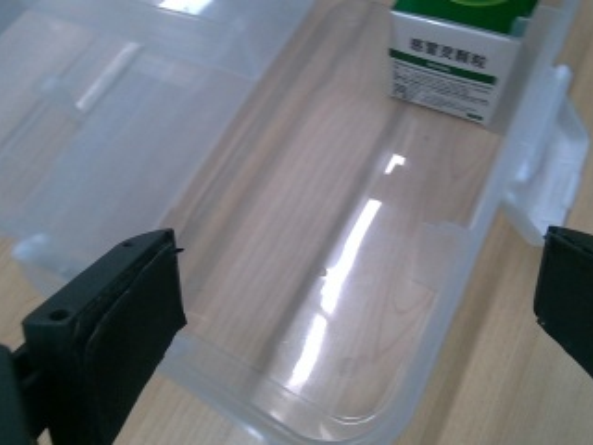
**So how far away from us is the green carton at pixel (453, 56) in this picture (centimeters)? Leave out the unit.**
23.7

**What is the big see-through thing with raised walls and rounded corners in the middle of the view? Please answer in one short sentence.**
It is a clear plastic storage container.

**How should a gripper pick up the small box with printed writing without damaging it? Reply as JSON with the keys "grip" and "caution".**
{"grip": "close gently on two opposite sides of the box", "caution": "avoid squeezing hard, as thin packaging could crush"}

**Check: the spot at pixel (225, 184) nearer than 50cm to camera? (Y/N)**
Y

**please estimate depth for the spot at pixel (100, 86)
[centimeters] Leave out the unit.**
36.8

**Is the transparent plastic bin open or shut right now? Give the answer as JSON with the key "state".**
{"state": "open"}

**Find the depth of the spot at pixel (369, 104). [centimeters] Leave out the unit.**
30.2

